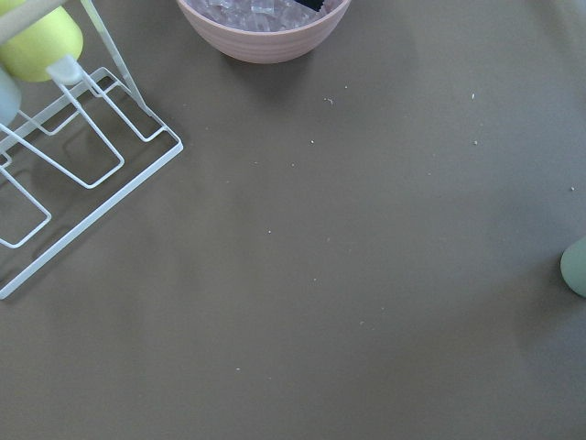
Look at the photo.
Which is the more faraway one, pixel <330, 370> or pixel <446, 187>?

pixel <446, 187>

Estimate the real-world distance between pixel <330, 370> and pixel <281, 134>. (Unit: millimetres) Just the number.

247

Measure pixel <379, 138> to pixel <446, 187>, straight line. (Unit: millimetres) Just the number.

88

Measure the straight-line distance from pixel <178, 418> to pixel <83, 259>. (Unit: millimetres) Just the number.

173

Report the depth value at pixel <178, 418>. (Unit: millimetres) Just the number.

373

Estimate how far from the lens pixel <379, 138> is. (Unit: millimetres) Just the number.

466

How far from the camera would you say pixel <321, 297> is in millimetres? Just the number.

411

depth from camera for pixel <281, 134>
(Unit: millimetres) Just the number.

462

